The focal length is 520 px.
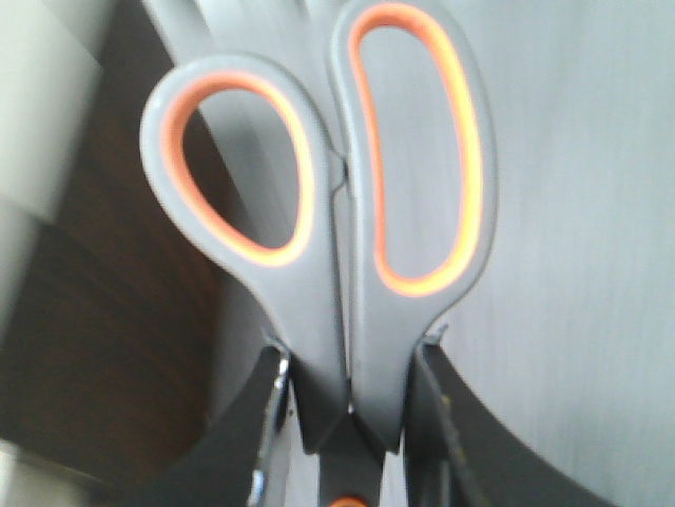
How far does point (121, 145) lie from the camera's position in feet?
0.812

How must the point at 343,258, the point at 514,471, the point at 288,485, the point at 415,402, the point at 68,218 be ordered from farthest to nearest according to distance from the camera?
1. the point at 288,485
2. the point at 68,218
3. the point at 343,258
4. the point at 415,402
5. the point at 514,471

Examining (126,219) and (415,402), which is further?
(126,219)

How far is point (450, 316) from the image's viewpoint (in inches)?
14.47

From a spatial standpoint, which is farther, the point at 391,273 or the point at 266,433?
the point at 391,273

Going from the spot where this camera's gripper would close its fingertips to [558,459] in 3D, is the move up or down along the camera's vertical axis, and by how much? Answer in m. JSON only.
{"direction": "down", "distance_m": 0.100}

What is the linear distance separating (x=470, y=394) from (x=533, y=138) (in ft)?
1.273

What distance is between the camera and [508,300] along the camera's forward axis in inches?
14.36

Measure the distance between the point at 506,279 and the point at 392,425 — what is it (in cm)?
28.8

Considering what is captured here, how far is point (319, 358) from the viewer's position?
0.106 metres

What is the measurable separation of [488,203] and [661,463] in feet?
0.925

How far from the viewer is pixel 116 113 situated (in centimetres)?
24.5

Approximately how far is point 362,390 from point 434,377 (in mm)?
18

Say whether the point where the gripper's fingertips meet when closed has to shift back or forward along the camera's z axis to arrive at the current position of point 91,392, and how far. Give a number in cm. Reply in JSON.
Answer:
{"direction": "forward", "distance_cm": 10.6}

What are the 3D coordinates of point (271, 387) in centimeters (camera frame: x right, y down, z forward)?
(-1.1, 2.6, 9.3)

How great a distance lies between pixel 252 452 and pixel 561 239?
34.8 centimetres

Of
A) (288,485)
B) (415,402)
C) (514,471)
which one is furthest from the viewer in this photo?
(288,485)

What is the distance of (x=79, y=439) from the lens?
0.214 metres

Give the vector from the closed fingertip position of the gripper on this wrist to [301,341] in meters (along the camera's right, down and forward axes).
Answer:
(-0.010, -0.012, -0.011)

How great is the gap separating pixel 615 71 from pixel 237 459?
1.639 feet

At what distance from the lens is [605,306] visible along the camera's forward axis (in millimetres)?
349

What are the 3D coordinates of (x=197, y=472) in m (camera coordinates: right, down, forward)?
(-0.018, 0.030, 0.069)

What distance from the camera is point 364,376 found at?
104mm

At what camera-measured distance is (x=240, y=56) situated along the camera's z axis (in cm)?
10.1

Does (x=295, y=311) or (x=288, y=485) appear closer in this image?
(x=295, y=311)

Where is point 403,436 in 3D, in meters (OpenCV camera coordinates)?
(0.014, 0.040, 0.108)

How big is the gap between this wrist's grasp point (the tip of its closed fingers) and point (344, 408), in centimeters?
1.0
